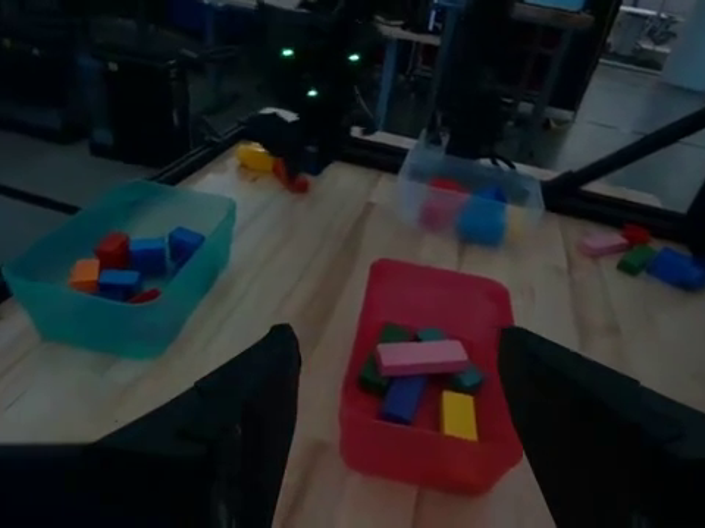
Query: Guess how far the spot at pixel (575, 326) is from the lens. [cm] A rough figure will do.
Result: 50 cm
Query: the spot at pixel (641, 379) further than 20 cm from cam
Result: yes
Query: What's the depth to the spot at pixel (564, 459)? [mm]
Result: 79 mm
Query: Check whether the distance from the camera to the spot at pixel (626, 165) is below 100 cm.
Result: yes
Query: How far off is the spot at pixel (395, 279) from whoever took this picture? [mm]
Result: 443 mm
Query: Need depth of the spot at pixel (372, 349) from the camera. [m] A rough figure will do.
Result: 0.42 m
